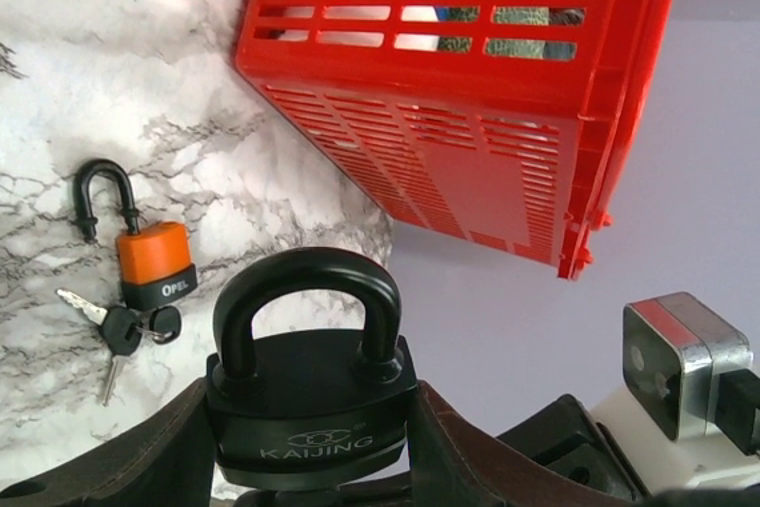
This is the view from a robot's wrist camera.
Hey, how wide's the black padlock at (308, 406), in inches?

2.1 inches.

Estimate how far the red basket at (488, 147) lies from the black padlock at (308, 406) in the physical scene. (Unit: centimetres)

24.6 centimetres.

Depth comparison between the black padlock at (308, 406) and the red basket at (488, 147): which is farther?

The red basket.

